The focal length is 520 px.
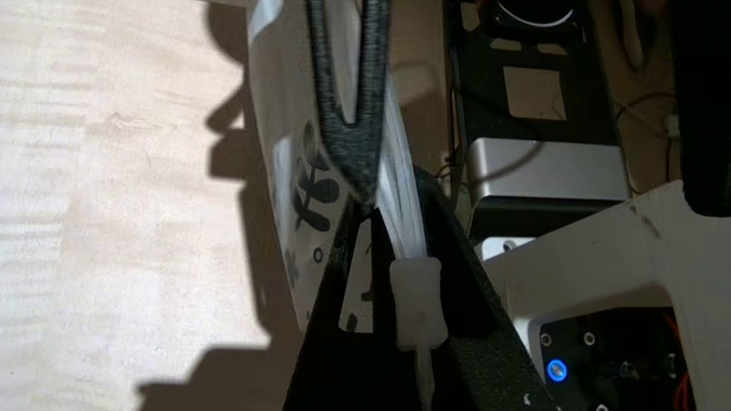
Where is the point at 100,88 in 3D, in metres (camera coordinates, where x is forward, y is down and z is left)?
(0.265, -0.061, 0.139)

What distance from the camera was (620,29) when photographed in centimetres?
150.4

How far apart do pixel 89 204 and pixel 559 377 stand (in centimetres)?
35.4

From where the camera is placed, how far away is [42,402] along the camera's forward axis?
8.48 inches

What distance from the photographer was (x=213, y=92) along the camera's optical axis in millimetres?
283

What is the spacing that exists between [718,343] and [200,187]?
0.774ft

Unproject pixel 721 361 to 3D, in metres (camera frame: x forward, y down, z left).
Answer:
(0.200, 0.059, -0.134)

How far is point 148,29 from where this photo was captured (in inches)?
11.15

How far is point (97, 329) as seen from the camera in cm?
23.0

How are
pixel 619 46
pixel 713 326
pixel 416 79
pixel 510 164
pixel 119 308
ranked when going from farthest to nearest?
pixel 619 46, pixel 416 79, pixel 510 164, pixel 119 308, pixel 713 326

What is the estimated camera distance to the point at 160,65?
0.279m

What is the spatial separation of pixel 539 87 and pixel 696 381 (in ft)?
1.065

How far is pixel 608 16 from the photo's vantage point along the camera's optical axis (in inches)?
59.57

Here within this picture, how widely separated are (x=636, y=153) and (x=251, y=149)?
4.556 feet

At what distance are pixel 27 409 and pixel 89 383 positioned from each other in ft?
0.082

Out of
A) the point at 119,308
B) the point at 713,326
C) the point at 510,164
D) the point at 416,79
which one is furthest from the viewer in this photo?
the point at 416,79

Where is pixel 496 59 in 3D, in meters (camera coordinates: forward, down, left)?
(0.478, -0.134, -0.120)

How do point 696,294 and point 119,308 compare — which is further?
point 119,308

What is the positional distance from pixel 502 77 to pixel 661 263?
0.281m

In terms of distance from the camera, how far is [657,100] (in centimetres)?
150.3

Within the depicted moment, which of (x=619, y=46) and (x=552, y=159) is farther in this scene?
(x=619, y=46)

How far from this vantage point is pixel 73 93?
26.1cm
